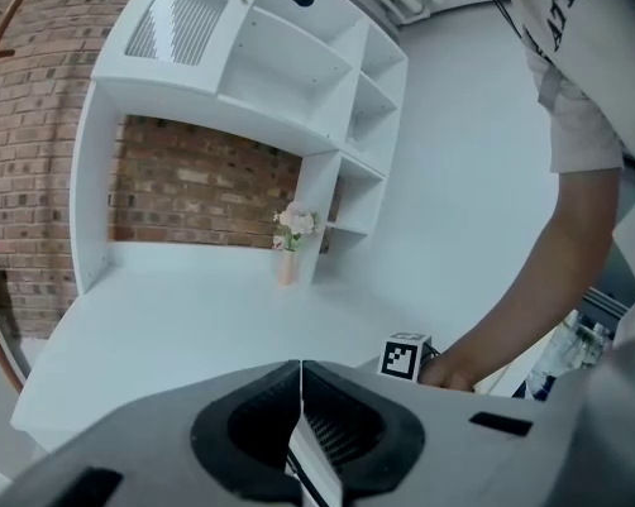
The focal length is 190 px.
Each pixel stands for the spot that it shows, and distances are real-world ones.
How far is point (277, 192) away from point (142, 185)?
1.801 ft

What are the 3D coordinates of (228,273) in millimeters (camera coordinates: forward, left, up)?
(653, 327, -72)

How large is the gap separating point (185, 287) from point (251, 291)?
0.202 metres

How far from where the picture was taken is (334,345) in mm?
423

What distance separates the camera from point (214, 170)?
2.132ft

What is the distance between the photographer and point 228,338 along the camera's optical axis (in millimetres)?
346

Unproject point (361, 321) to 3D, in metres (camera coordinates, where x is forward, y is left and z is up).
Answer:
(0.570, -0.139, -0.211)

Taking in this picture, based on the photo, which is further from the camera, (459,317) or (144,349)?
(459,317)

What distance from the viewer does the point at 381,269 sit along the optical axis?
3.619 ft

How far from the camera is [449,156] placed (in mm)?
823

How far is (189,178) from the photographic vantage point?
60.3 centimetres

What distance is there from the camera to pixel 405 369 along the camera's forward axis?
0.244 meters

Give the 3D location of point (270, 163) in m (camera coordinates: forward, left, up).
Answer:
(0.777, 0.198, 0.393)

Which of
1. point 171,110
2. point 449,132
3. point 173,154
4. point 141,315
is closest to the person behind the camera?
point 141,315

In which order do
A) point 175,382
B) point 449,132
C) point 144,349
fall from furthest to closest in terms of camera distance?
point 449,132
point 144,349
point 175,382

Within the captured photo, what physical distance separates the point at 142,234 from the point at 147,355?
54.4cm

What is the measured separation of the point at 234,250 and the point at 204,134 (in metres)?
0.466

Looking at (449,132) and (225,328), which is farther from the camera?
(449,132)

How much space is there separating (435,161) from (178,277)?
4.089ft

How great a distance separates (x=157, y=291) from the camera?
409 millimetres

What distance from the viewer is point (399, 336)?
27.8 centimetres

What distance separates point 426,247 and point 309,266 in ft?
2.047

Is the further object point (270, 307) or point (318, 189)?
point (318, 189)
